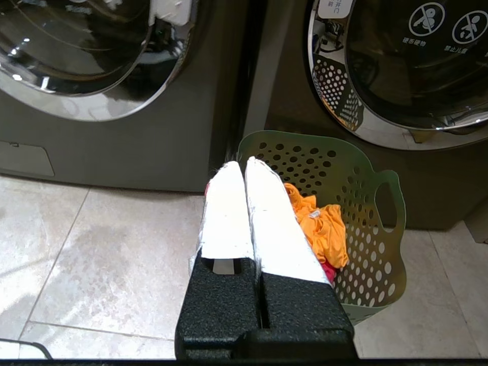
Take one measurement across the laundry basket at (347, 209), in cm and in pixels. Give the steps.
Real size ≈ 37.1 cm
Edge pixels: (295, 133), (403, 291)
Size in pixels = √((403 − 295)² + (291 − 133)²) = 191 px
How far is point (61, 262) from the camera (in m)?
0.797
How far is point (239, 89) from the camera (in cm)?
75.0
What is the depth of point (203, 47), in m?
0.646
